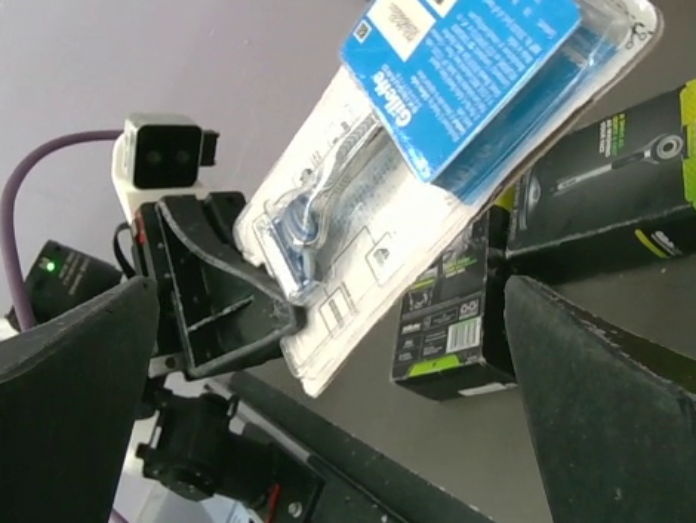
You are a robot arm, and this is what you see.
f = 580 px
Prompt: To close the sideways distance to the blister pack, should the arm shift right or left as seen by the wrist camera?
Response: right

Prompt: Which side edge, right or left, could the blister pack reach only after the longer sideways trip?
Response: left

